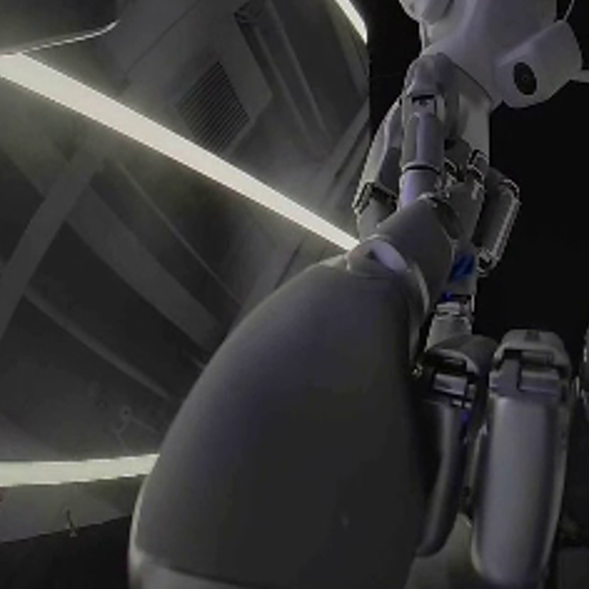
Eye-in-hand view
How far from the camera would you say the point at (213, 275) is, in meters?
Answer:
3.170 meters
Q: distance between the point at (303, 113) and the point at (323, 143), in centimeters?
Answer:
41.6 centimeters
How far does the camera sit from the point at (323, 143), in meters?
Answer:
3.698 meters
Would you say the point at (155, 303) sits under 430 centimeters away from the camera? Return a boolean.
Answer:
true
